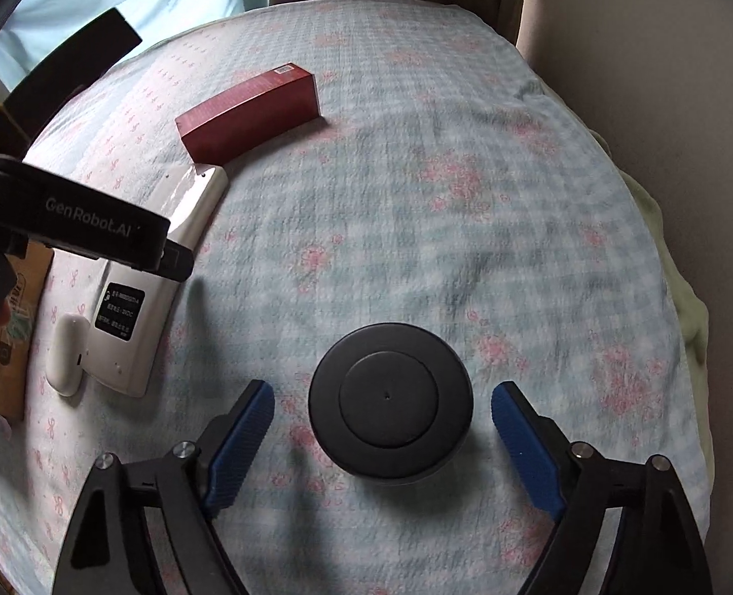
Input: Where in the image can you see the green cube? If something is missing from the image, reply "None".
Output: None
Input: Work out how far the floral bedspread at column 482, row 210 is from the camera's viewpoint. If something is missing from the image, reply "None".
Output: 16.8 centimetres
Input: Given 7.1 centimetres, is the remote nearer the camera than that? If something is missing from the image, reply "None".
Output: no
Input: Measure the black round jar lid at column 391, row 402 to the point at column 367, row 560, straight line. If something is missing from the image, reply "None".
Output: 8.7 centimetres
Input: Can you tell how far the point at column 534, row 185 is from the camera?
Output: 17.2 centimetres
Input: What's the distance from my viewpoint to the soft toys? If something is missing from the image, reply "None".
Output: None
